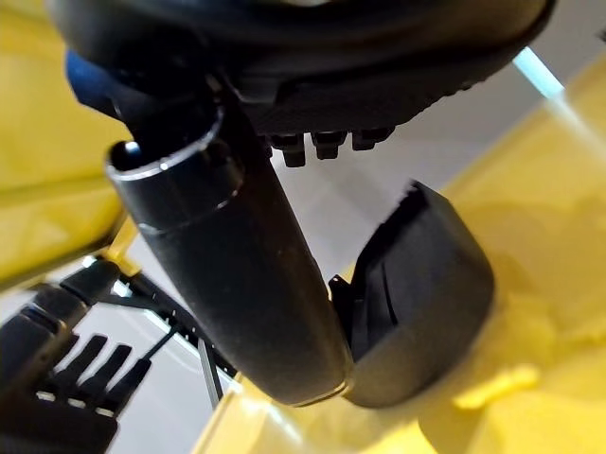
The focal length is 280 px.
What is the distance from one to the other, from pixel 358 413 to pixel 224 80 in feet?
0.649

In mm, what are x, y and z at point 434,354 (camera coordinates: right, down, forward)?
(67, 60, 145)

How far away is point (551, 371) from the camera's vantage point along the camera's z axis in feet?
0.352

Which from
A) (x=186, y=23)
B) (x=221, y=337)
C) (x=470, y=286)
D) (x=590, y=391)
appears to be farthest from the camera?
(x=470, y=286)

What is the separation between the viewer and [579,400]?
94 millimetres

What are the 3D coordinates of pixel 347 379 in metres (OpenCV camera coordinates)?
(0.014, 0.044, 0.087)

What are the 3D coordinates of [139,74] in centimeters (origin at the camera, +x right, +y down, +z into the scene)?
(-2.7, -2.7, 4.8)

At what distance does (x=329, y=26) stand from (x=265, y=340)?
64mm

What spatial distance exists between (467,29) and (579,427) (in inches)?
4.79

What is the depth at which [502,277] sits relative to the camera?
0.504 feet

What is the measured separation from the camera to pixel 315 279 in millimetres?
71

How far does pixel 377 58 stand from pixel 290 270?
0.143ft

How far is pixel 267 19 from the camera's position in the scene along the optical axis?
0.136 feet

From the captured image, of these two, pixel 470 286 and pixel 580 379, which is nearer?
pixel 580 379

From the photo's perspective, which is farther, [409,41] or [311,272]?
[311,272]

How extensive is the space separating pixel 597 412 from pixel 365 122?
11.6 centimetres

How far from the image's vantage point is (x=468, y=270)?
5.70 inches

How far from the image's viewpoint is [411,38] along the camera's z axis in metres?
0.045

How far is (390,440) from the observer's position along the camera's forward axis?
148 millimetres

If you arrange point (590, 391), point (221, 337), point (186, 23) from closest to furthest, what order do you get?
1. point (186, 23)
2. point (221, 337)
3. point (590, 391)

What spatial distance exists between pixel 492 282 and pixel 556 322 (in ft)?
0.113

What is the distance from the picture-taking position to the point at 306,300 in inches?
2.68

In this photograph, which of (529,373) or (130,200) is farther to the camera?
(529,373)
